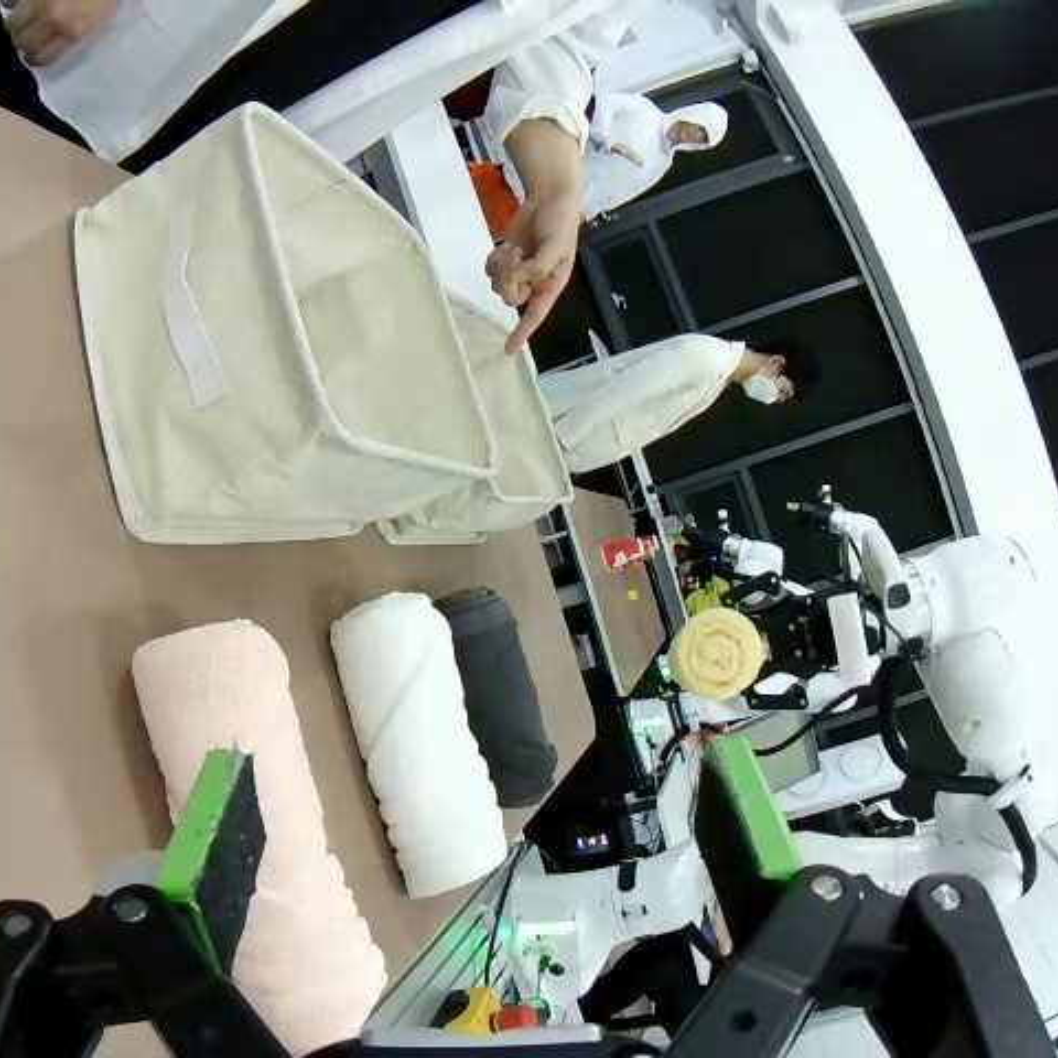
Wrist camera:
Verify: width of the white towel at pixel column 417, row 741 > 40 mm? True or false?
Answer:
True.
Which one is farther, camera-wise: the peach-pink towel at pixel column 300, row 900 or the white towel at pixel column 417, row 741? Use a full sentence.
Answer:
For the peach-pink towel at pixel column 300, row 900 versus the white towel at pixel column 417, row 741, the deeper object is the white towel.
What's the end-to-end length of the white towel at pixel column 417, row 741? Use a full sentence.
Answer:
At its longest, the white towel at pixel column 417, row 741 measures roughly 209 mm.
